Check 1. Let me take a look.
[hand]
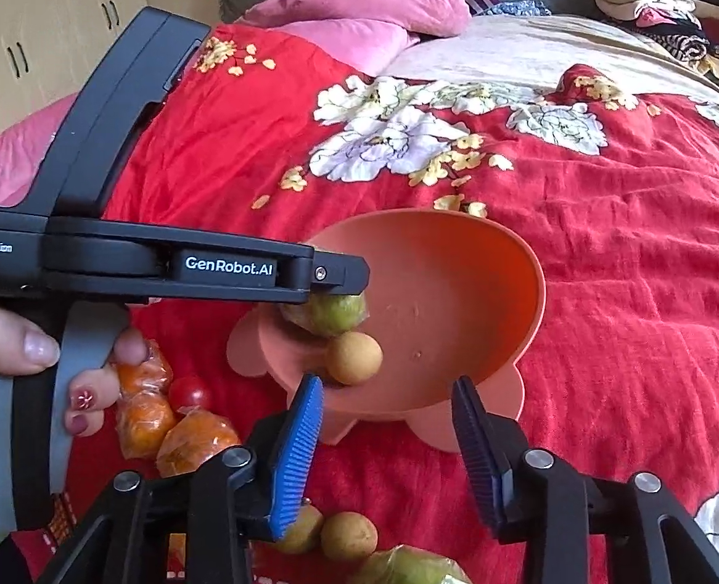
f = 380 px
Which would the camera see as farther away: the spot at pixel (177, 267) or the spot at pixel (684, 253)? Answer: the spot at pixel (684, 253)
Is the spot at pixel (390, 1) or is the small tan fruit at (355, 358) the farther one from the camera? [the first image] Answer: the spot at pixel (390, 1)
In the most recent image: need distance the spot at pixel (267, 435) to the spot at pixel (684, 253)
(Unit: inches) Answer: 9.3 inches
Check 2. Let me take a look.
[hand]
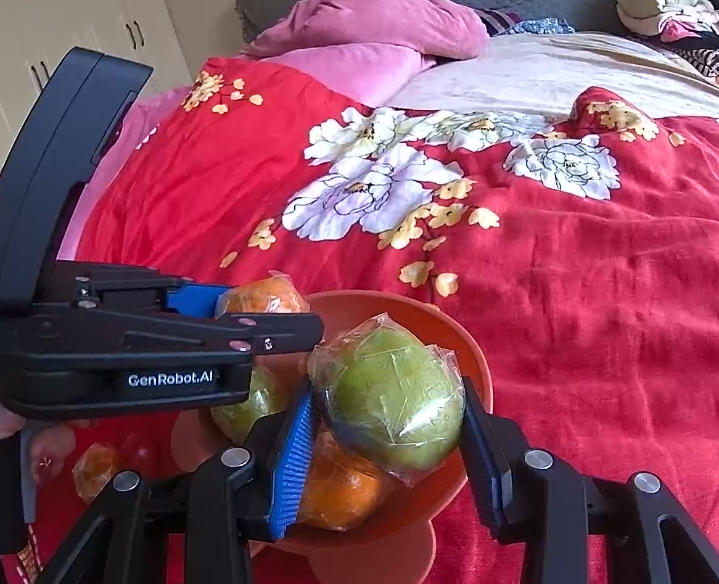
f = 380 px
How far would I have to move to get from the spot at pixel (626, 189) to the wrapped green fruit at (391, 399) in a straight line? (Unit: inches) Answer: 10.7 inches
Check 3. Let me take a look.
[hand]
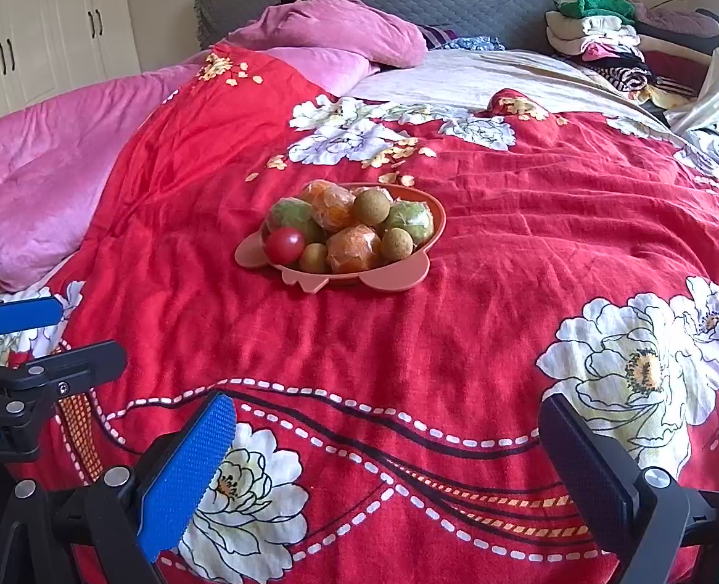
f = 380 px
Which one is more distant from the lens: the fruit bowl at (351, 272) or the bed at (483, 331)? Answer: the fruit bowl
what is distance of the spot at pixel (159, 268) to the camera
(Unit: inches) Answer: 12.2 inches
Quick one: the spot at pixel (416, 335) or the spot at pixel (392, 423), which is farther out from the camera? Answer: the spot at pixel (416, 335)
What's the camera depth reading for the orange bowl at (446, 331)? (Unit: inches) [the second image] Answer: 6.6 inches
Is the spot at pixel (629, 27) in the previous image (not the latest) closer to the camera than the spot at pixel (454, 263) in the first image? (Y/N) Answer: N
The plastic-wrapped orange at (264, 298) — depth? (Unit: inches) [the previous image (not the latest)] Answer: 7.0 inches
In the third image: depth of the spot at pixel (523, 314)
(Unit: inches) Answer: 8.2 inches
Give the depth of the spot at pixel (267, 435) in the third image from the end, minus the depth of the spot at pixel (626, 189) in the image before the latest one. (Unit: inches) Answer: -5.7 inches
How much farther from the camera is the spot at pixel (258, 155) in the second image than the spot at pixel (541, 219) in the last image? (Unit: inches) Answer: 4.6 inches
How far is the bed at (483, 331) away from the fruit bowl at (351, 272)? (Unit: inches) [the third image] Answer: 3.9 inches
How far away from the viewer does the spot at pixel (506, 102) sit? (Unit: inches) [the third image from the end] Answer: 15.8 inches
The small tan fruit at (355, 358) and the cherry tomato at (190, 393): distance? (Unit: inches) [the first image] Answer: 3.7 inches
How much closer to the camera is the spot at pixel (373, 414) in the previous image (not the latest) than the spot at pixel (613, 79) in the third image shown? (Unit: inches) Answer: 40.7 inches
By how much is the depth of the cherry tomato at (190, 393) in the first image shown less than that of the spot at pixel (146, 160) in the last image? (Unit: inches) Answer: 9.1 inches
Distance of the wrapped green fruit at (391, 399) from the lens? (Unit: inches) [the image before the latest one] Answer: 3.5 inches
